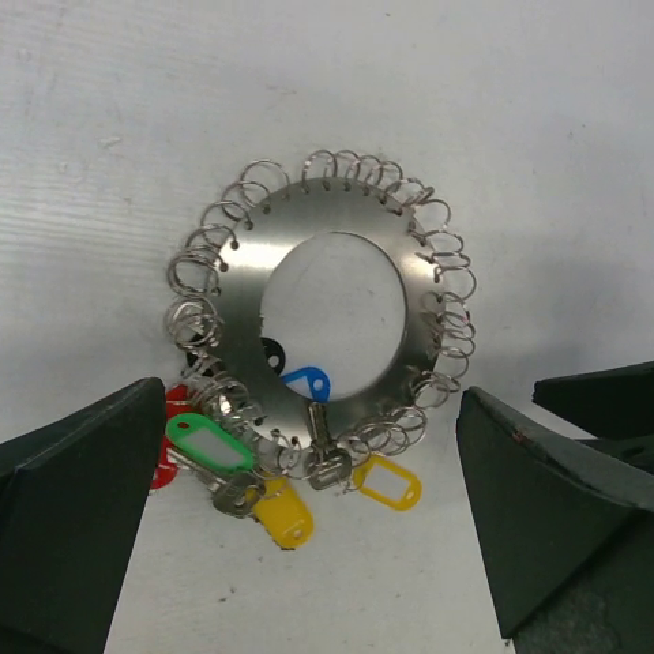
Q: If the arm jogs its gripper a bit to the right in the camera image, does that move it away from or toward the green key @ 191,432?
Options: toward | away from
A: away from
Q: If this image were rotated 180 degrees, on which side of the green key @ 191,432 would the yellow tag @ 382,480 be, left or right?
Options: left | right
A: left
